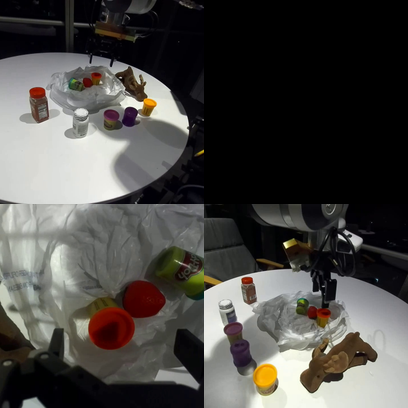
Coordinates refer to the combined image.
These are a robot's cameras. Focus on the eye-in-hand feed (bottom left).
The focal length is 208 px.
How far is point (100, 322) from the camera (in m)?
0.225
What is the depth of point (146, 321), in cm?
28.0
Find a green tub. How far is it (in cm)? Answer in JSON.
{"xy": [182, 269], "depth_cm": 22.3}
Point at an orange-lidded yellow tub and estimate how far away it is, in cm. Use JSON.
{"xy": [111, 328], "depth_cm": 22.9}
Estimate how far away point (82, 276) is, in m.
0.253
